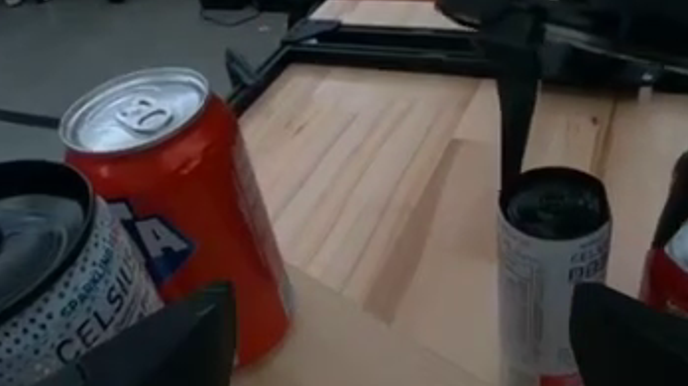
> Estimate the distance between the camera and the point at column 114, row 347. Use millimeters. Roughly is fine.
79 mm
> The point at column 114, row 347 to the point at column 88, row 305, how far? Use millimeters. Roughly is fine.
46 mm
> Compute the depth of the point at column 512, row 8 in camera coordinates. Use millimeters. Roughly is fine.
283 mm
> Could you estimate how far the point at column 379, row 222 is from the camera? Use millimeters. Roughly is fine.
555 mm
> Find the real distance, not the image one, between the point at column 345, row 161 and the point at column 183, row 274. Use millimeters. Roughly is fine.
406 mm
